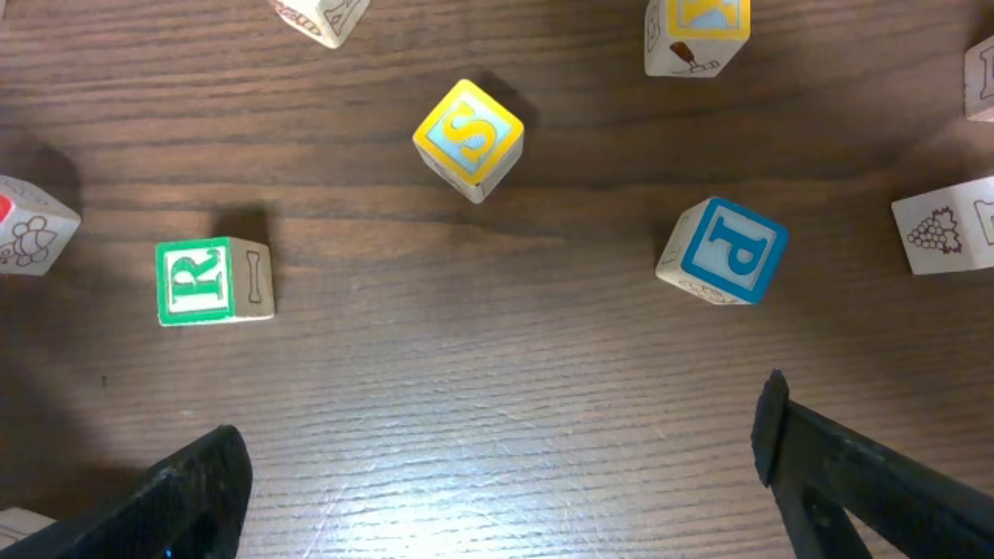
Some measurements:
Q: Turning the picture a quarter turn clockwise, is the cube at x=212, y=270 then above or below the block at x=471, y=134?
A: above
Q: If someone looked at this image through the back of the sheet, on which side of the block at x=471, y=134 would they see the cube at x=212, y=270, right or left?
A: right
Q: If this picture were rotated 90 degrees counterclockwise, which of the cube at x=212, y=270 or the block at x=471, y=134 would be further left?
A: the block
